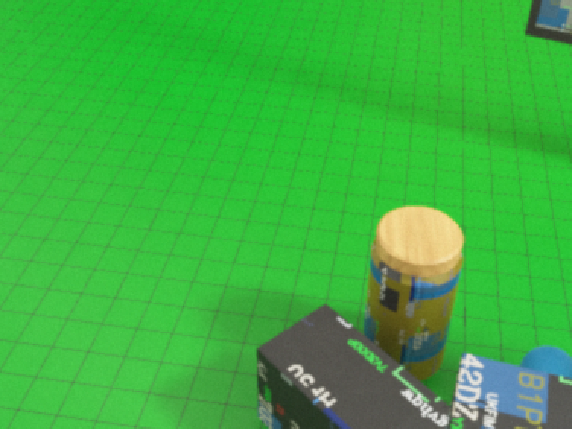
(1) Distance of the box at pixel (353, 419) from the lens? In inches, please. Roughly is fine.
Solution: 18 inches
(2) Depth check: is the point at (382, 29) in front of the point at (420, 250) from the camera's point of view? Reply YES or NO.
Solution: NO
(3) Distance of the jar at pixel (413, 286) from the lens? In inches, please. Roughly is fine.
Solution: 20 inches
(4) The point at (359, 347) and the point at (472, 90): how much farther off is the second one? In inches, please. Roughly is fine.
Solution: 16 inches
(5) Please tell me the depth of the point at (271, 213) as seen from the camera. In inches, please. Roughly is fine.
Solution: 29 inches
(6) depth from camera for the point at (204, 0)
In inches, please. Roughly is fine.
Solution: 43 inches
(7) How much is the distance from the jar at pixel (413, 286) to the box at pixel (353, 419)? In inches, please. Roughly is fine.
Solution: 4 inches
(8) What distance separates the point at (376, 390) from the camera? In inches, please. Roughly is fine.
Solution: 19 inches
